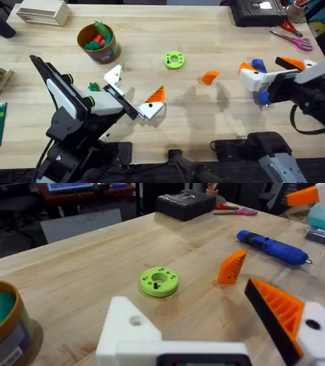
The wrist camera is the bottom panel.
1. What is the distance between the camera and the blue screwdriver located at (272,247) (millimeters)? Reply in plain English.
In this image, the depth of the blue screwdriver located at (272,247) is roughly 543 millimeters.
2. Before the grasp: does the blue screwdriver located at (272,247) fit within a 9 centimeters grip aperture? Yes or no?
yes
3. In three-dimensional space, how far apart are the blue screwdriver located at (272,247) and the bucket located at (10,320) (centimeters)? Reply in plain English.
The vector from the blue screwdriver located at (272,247) to the bucket located at (10,320) has a length of 61.8 centimeters.
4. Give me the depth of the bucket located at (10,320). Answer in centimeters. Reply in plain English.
The camera sees the bucket located at (10,320) at a depth of 23.2 centimeters.
